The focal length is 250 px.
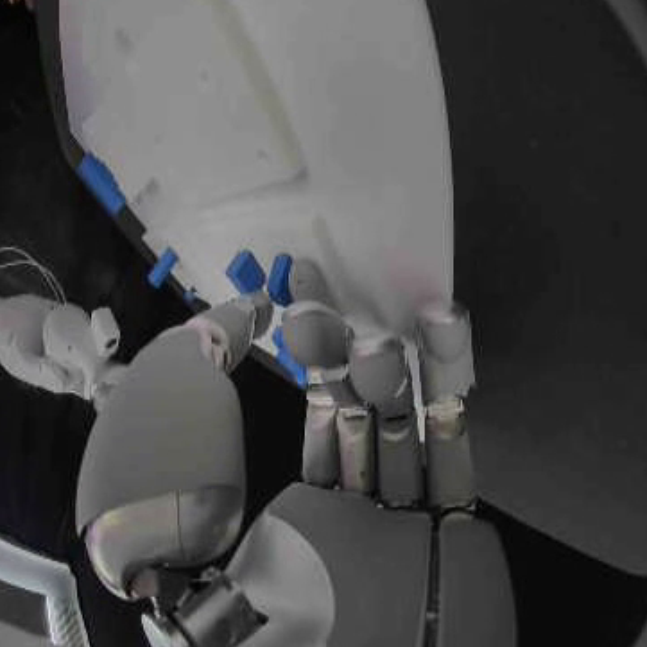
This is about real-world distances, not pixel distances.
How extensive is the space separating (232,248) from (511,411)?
197 millimetres

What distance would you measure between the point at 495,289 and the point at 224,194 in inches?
4.96

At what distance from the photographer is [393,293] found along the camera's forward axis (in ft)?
0.363

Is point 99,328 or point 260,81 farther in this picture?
point 99,328

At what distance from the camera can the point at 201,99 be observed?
7.1 cm

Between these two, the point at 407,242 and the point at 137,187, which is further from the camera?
the point at 137,187

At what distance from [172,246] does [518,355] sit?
28.6cm

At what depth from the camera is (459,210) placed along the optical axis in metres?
0.070

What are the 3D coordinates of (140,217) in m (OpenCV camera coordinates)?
(-0.241, -0.120, 0.258)

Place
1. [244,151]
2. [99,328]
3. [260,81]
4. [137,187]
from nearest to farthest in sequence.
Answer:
[260,81]
[244,151]
[137,187]
[99,328]

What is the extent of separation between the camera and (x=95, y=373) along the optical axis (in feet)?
0.771

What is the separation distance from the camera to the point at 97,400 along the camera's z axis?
0.760 feet

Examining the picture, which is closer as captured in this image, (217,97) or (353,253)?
(217,97)

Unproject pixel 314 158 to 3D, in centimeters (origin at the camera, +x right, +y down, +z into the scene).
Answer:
(-0.3, -4.8, 8.1)

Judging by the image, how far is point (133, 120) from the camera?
0.097 m

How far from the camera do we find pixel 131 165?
0.139m

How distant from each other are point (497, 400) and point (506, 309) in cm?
6.5

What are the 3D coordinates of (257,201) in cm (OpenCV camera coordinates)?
(-3.3, -5.0, 11.6)

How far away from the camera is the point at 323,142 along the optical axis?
0.246ft

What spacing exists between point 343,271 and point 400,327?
0.038 m

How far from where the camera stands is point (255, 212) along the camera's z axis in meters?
0.124

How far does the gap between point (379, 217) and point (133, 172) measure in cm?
19.1

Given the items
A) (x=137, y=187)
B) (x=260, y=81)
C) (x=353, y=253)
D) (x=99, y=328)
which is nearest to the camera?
(x=260, y=81)
